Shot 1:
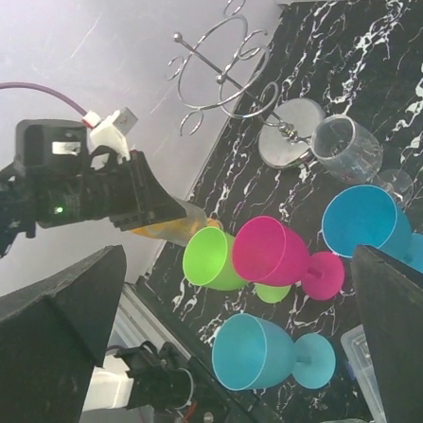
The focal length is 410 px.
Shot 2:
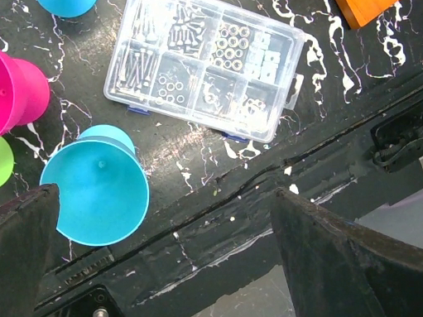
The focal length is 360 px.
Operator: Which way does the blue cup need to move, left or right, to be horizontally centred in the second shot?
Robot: right
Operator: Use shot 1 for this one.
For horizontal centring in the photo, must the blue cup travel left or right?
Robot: left
